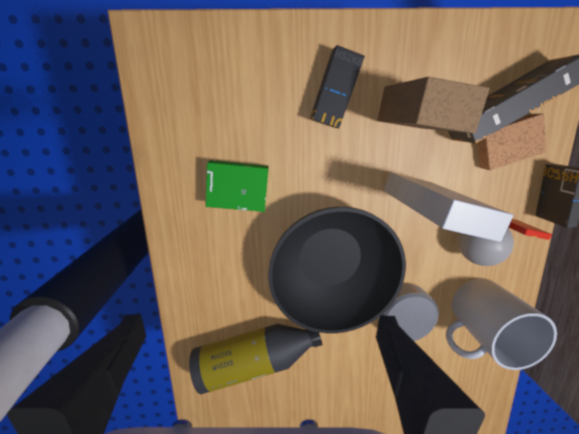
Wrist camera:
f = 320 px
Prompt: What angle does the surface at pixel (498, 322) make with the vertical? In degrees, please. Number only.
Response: 1

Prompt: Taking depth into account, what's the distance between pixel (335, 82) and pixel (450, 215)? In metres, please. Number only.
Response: 0.197

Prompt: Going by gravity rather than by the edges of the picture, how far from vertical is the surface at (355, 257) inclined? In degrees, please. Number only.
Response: 89

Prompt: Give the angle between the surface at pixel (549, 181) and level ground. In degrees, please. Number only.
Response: 90

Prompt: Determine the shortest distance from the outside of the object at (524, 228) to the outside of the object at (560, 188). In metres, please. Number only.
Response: 0.027

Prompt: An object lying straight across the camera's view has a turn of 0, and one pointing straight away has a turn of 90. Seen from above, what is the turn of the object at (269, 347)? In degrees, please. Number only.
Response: 16

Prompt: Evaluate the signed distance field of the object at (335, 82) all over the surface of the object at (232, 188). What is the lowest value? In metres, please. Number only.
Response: 0.078

